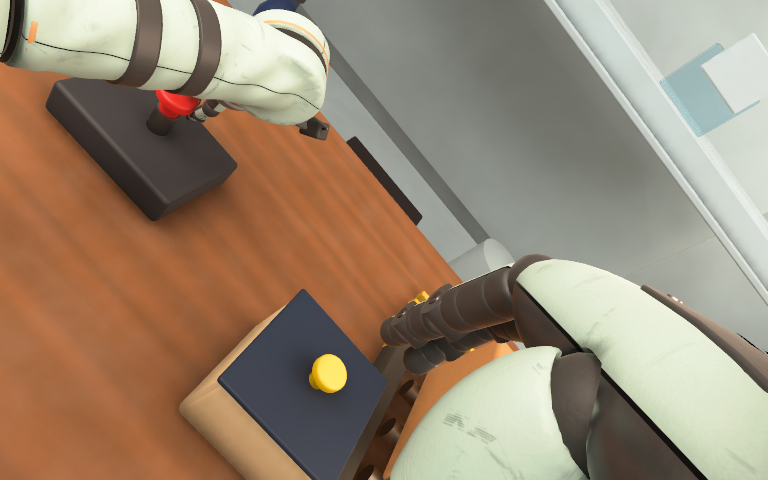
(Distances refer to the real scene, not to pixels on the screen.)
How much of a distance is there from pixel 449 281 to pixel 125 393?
1.981 ft

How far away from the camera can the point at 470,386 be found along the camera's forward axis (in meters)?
0.08

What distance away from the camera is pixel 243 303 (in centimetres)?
58.4

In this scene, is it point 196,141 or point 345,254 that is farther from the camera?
point 345,254

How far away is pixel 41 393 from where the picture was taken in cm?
40.5

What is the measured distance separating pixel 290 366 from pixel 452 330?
1.150 ft

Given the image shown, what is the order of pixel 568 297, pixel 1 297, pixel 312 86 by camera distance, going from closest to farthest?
pixel 568 297 < pixel 312 86 < pixel 1 297

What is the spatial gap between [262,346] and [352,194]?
1.423ft

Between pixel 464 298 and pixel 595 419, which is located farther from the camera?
pixel 464 298

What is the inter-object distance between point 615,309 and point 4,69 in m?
0.66

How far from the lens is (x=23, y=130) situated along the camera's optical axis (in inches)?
19.78

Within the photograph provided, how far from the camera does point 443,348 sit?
0.581 feet

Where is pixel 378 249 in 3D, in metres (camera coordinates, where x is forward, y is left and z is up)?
(0.821, 0.009, -0.016)

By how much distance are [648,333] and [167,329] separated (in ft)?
1.69

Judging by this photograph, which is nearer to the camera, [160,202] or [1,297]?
[1,297]

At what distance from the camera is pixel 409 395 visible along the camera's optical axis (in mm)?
642

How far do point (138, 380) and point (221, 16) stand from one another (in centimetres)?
33.7

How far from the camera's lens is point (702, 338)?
0.07m

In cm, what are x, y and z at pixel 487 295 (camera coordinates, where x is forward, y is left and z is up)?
(12.8, -2.7, -1.5)

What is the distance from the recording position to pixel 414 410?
1.991 feet

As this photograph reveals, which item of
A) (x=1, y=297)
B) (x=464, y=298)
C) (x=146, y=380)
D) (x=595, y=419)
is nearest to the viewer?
(x=595, y=419)

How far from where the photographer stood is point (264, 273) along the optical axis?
628mm

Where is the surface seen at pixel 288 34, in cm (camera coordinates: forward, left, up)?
(37.9, 7.5, 16.0)
